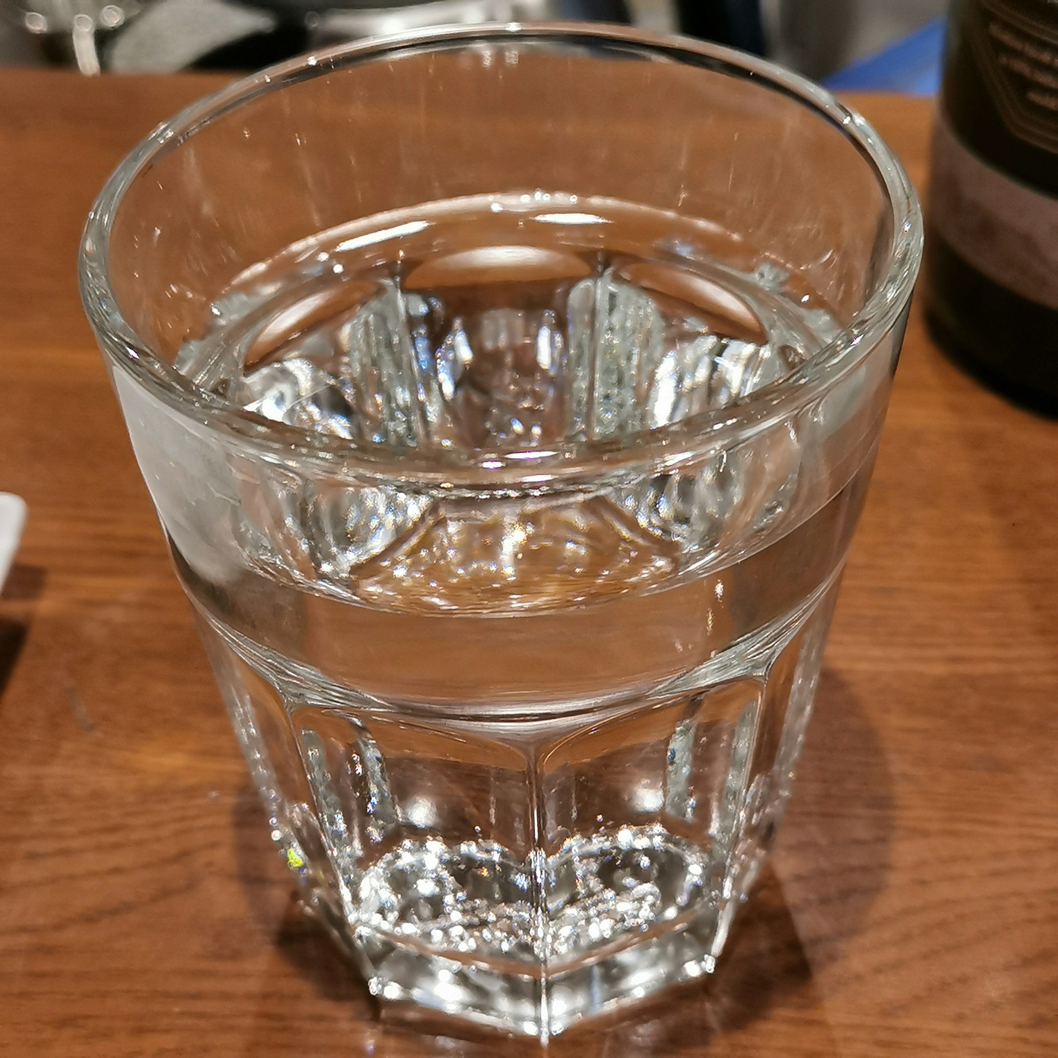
Measured along its longest side, the glass rim is about 8 centimetres.
Comparing the glass base with the glass rim, the nearer to the camera is the glass rim.
